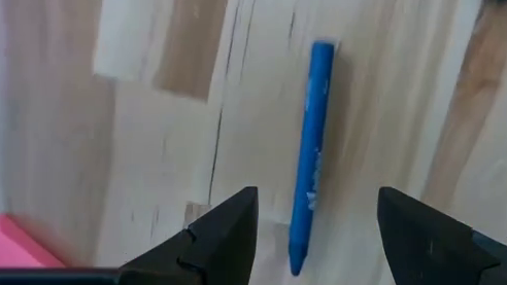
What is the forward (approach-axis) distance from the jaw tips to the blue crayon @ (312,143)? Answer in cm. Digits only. 1.8
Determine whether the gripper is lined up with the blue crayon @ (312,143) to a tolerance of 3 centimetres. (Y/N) Y
